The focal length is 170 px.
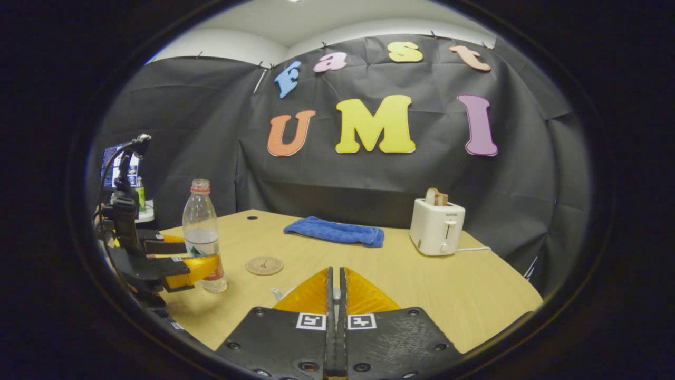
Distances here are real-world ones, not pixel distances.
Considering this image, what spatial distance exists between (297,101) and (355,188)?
68.8cm

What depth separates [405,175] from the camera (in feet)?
2.023

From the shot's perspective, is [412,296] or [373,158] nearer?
[412,296]

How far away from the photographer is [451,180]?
0.534 m

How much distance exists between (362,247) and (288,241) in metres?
0.240

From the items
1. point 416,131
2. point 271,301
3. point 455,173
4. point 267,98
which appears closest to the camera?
point 271,301

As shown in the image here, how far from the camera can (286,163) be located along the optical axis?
0.837m

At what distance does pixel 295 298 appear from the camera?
0.283ft

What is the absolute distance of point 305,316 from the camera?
0.063 metres

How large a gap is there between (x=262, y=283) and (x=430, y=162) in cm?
67.7

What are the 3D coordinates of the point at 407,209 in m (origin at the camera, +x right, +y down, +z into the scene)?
(0.278, 0.072, 0.635)

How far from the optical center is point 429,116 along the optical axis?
533mm

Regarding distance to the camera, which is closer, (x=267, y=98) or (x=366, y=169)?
(x=366, y=169)

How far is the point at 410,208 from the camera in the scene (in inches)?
24.78

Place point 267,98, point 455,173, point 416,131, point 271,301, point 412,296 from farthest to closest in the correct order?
point 267,98 → point 416,131 → point 455,173 → point 412,296 → point 271,301

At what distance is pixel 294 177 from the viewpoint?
0.816m

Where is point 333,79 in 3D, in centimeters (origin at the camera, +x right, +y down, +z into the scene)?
(-3.4, -72.5, 72.4)

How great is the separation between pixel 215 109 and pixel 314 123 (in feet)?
2.503

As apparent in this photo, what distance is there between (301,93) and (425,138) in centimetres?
75.6

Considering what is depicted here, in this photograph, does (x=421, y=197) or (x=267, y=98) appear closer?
(x=421, y=197)

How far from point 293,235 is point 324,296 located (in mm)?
512

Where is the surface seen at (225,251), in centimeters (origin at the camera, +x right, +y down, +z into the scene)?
(-32.5, 18.6, 37.2)

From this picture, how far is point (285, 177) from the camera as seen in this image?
83.1 cm
